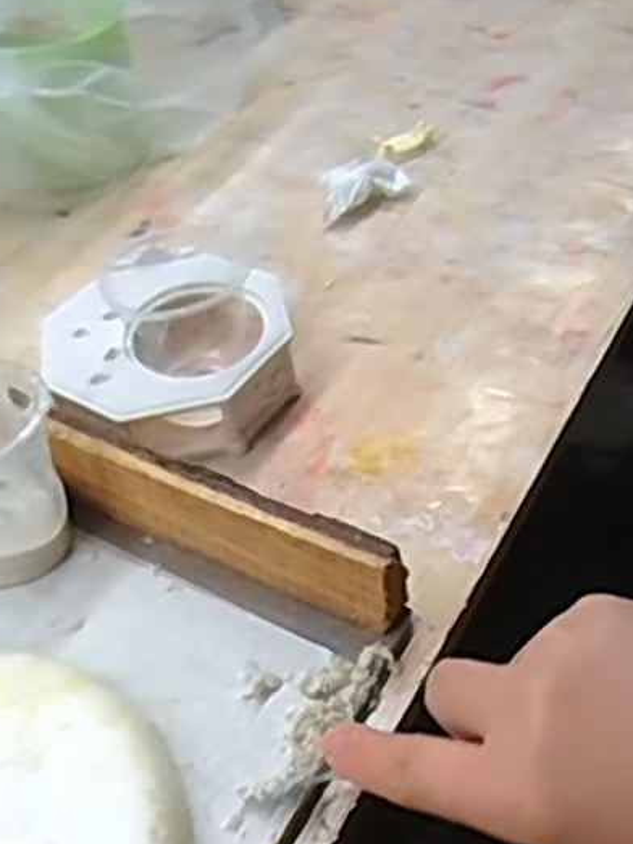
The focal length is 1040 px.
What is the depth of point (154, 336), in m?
0.479
